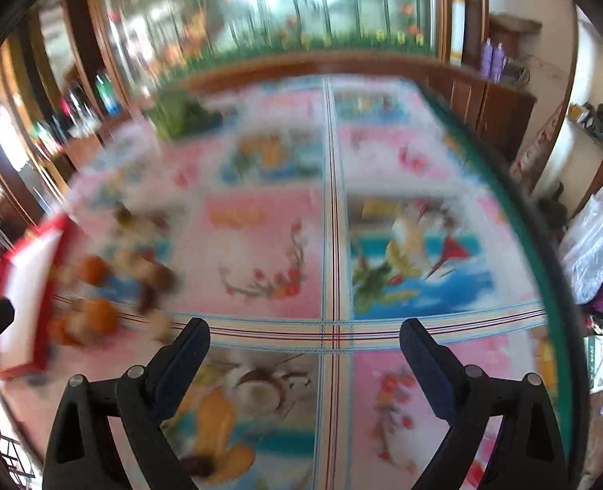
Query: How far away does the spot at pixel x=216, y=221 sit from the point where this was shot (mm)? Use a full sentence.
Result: Seen from the camera, the spot at pixel x=216, y=221 lies at a depth of 220 millimetres.
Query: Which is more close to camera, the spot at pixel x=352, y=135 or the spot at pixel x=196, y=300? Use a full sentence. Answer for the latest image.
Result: Checking the spot at pixel x=352, y=135 against the spot at pixel x=196, y=300, the one with less depth is the spot at pixel x=196, y=300.
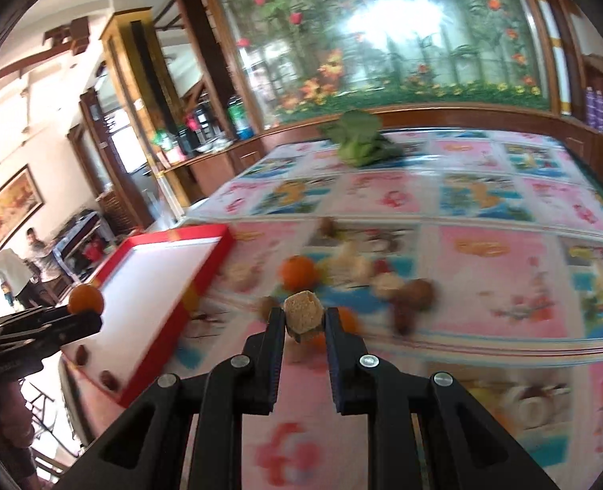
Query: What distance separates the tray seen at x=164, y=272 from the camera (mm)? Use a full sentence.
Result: Relative to the camera, the tray seen at x=164, y=272 sits at a depth of 306 millimetres.
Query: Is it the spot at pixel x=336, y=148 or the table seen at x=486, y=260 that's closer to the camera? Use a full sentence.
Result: Out of the spot at pixel x=336, y=148 and the table seen at x=486, y=260, closest to the camera is the table seen at x=486, y=260.
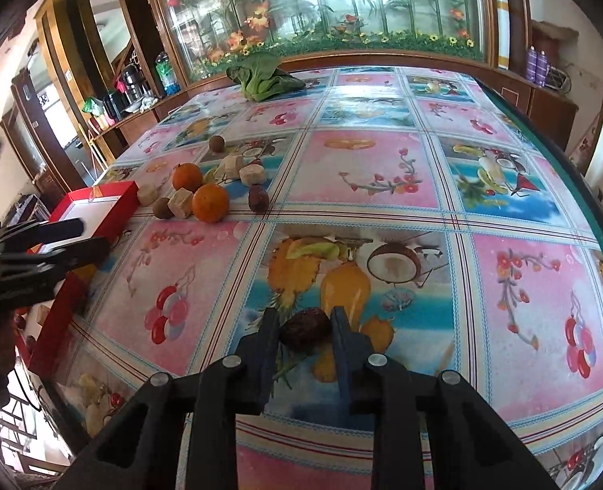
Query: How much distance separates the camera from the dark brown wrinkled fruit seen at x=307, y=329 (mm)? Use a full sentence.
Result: From the viewpoint of this photo, the dark brown wrinkled fruit seen at x=307, y=329 is 107 millimetres away.
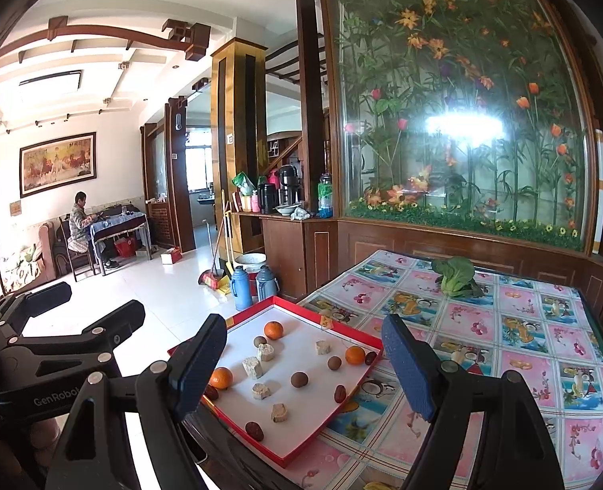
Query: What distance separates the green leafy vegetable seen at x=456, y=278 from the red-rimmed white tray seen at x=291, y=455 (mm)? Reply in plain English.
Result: Straight-line distance, the green leafy vegetable seen at x=456, y=278 to the red-rimmed white tray seen at x=291, y=455: 520 millimetres.
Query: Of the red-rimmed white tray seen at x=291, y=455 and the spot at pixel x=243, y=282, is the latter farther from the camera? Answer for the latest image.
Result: Yes
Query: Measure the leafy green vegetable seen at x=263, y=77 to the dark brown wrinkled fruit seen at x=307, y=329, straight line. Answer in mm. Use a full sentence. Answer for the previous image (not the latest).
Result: A string stretched from the leafy green vegetable seen at x=263, y=77 to the dark brown wrinkled fruit seen at x=307, y=329 would measure 443 millimetres.
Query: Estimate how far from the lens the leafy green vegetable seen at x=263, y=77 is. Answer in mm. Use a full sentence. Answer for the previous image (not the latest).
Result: From the lens, the leafy green vegetable seen at x=263, y=77 is about 371 millimetres away.
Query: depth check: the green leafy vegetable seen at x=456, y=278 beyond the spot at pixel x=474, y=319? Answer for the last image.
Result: Yes
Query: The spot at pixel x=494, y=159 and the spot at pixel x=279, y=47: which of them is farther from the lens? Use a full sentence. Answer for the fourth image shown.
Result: Ranking the spot at pixel x=494, y=159 and the spot at pixel x=279, y=47 by depth, the farther comes out as the spot at pixel x=279, y=47.
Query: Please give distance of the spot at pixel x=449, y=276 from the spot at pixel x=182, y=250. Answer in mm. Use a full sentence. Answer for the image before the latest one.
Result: Going straight from the spot at pixel x=449, y=276 to the spot at pixel x=182, y=250 covers 191 millimetres.
